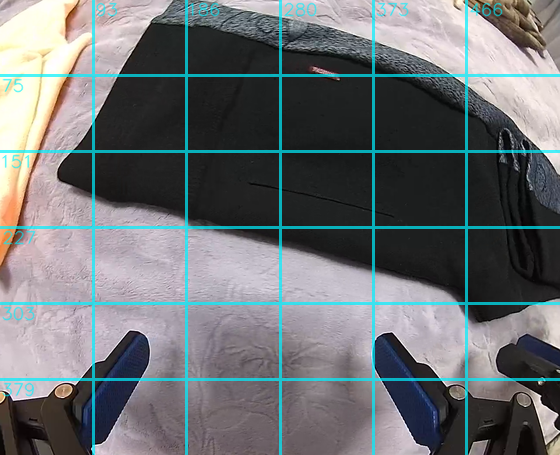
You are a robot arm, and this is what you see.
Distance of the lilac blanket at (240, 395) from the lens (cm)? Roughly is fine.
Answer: Depth: 14 cm.
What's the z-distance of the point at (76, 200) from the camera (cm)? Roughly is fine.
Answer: The depth is 15 cm.
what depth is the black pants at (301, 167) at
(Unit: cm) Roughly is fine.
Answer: Maybe 18 cm.
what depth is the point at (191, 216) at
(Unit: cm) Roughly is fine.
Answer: That's 16 cm.
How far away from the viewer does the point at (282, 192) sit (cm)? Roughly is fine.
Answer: Roughly 18 cm from the viewpoint.
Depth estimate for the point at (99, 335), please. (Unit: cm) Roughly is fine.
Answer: Its depth is about 14 cm.
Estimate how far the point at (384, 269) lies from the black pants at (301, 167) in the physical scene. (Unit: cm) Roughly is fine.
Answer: roughly 9 cm
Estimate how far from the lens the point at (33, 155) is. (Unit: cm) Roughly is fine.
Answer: I'd say 15 cm.
